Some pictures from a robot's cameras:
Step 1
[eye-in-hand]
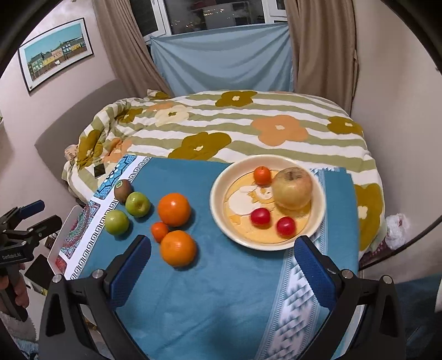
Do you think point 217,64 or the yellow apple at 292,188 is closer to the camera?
the yellow apple at 292,188
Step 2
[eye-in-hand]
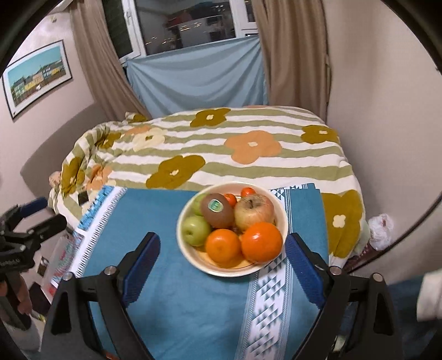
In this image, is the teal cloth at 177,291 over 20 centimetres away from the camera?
yep
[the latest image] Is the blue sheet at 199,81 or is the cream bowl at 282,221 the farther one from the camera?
the blue sheet
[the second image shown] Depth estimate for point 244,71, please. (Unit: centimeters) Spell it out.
one hundred twenty centimetres
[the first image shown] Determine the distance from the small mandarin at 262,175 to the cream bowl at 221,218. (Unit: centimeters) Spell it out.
twelve centimetres
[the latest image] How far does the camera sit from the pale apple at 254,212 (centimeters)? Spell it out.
twenty-six centimetres
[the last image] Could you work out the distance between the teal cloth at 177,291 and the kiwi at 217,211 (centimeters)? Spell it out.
sixteen centimetres
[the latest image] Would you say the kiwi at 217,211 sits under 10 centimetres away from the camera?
nope
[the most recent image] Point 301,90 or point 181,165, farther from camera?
point 301,90
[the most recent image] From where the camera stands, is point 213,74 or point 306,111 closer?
point 306,111
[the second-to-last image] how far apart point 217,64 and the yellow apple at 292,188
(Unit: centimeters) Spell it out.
one hundred fifty centimetres
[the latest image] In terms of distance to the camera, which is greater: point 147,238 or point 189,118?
point 189,118
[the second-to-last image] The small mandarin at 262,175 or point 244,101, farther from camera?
point 244,101
